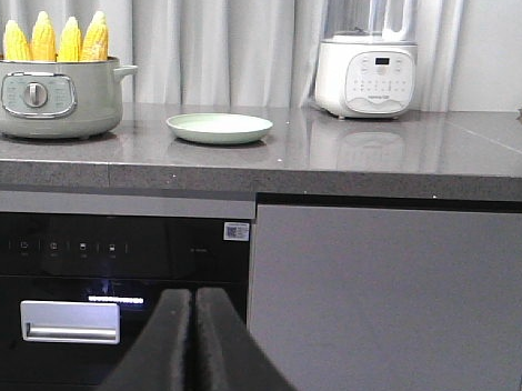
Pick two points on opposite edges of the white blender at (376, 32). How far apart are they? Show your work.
Actual size ~ 21.8 cm
Endpoints: (322, 29), (414, 35)
Size in pixels = sqrt((414 - 322)**2 + (35 - 29)**2) = 92 px
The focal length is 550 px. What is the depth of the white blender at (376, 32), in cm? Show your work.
Depth = focal length * actual size / size in pixels = 550 * 21.8 / 92 = 130.3 cm
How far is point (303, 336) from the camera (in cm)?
91.0
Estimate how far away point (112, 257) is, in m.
0.882
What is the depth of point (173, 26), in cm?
134.7
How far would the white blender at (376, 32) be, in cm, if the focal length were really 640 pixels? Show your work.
Depth = focal length * actual size / size in pixels = 640 * 21.8 / 92 = 151.7 cm
